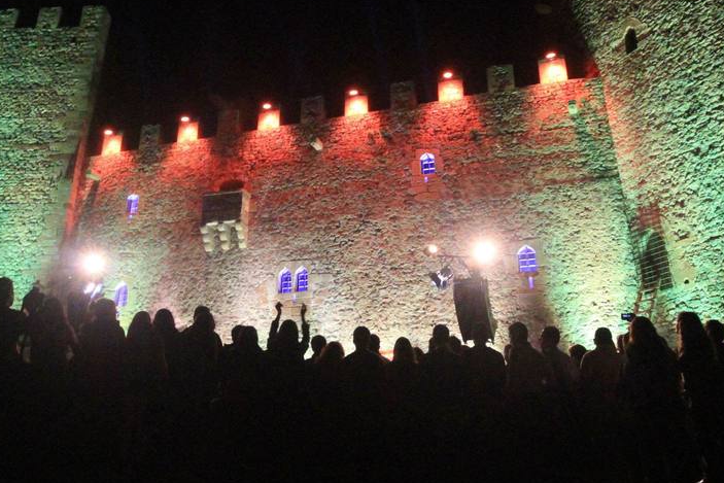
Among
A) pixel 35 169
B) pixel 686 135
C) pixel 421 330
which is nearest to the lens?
pixel 686 135

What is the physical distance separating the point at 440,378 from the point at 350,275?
8.66 meters

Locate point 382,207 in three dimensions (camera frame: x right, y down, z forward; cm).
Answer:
(45, -75, 1417)

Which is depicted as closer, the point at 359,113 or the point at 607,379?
the point at 607,379

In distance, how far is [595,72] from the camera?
533 inches

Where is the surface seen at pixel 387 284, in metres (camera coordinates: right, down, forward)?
(0.54, 0.88, 13.57)

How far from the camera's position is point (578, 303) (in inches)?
483

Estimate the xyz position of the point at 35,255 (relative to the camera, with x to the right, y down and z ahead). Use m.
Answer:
(-7.54, 0.32, 15.04)

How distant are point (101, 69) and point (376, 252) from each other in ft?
31.4

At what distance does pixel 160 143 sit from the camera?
639 inches

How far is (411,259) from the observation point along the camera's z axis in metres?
13.6

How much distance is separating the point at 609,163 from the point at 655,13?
9.72 ft

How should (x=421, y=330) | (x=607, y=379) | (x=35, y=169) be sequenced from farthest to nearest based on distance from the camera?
(x=35, y=169)
(x=421, y=330)
(x=607, y=379)

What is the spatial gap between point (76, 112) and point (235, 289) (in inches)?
256

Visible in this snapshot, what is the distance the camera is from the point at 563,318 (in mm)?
12314

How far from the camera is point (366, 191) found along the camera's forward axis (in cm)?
1443

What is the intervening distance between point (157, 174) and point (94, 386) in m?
11.9

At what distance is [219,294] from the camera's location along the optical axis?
47.4 ft

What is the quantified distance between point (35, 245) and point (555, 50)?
41.8ft

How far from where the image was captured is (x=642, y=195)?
39.3ft

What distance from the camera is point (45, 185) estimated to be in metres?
15.6

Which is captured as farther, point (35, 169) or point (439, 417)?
point (35, 169)

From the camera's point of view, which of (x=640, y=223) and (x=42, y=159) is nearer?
(x=640, y=223)
